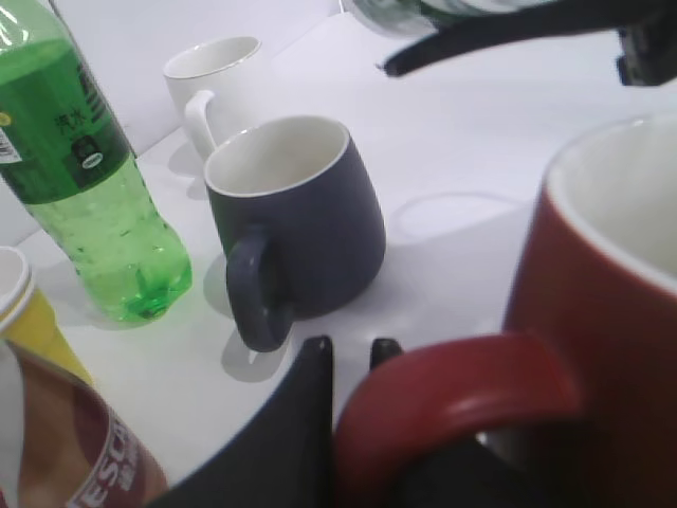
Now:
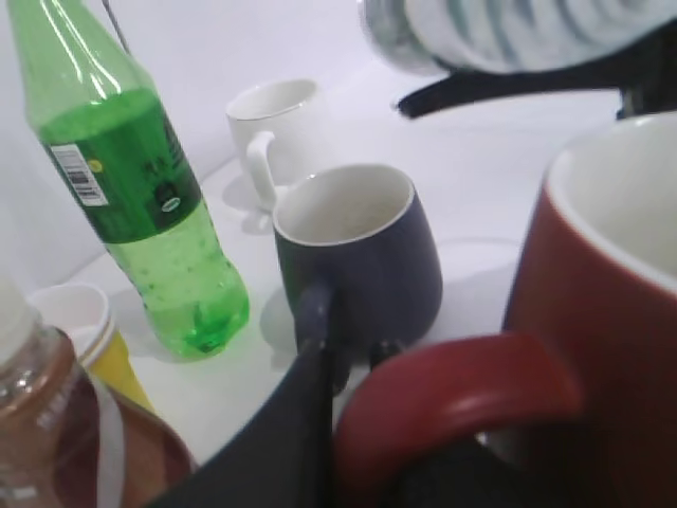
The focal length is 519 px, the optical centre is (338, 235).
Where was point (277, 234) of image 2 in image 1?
[209, 188]
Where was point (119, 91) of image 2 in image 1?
[25, 38]
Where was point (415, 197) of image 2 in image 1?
[350, 145]
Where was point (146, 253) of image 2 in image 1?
[70, 214]
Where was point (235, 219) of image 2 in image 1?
[180, 185]
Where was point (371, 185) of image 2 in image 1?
[309, 137]
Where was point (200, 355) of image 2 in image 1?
[141, 321]
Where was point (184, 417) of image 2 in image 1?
[123, 383]
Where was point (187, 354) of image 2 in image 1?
[128, 320]
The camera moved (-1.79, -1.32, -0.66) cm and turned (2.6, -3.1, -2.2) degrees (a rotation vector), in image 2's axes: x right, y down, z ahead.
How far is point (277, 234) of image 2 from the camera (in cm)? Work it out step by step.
Same point in image 1: (209, 188)
Lens distortion: small
Without the rotation = (209, 188) rotated by (-2.6, 3.1, 2.2) degrees = (240, 208)
Parallax in x = 240 - 277 = -37 px
Pixels from centre = 240 - 338 = -98 px
Depth = (focal length * move right - pixels from centre * move ahead) / parallax = (519 * (-1.79) - (-98) * (-0.66)) / (-37) = (-929.01 - 64.68) / (-37) = -993.69 / (-37) = 26.9 cm
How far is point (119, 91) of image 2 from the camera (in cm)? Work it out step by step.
Same point in image 1: (25, 38)
Lens distortion: small
Without the rotation = (25, 38) rotated by (-2.6, 3.1, 2.2) degrees = (74, 59)
Parallax in x = 74 - 119 = -45 px
Pixels from centre = 74 - 338 = -264 px
Depth = (focal length * move right - pixels from centre * move ahead) / parallax = (519 * (-1.79) - (-264) * (-0.66)) / (-45) = (-929.01 - 174.24) / (-45) = -1103.25 / (-45) = 24.5 cm
